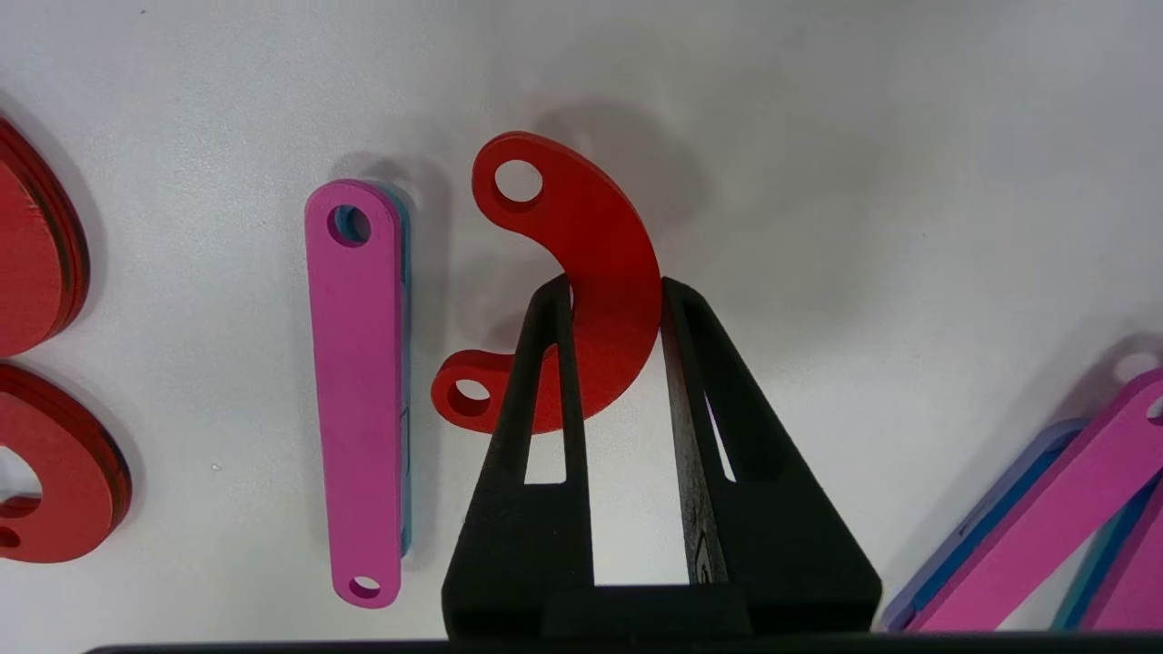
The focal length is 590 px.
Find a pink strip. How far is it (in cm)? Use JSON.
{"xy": [356, 390], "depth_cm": 14.4}
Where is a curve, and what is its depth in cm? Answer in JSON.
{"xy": [591, 273], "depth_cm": 12.1}
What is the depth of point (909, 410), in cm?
15.0
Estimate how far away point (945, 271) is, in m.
0.133
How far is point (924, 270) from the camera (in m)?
0.134
